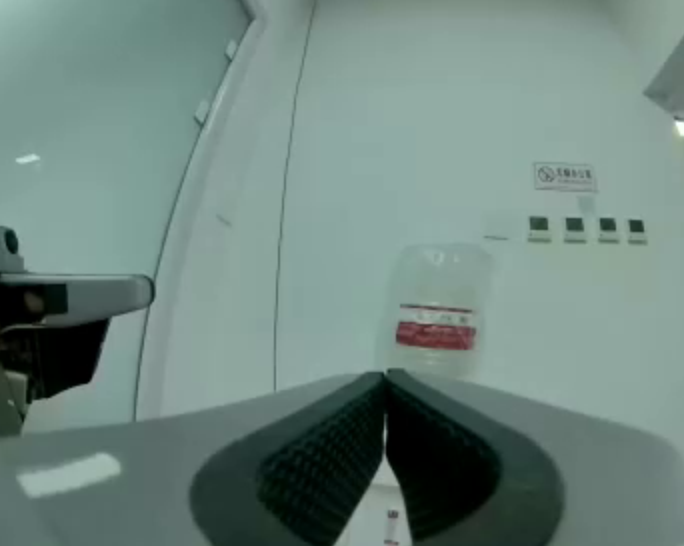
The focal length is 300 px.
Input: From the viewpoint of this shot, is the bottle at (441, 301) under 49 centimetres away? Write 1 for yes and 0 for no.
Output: 0
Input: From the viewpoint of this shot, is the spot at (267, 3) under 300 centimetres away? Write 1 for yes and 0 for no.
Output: 1
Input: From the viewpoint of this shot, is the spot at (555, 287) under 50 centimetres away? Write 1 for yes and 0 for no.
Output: 0
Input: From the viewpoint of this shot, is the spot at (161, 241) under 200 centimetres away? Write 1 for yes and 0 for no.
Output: 1
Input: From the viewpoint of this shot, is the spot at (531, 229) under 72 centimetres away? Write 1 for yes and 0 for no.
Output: 0
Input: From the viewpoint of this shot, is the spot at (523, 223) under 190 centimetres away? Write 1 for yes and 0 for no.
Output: 1
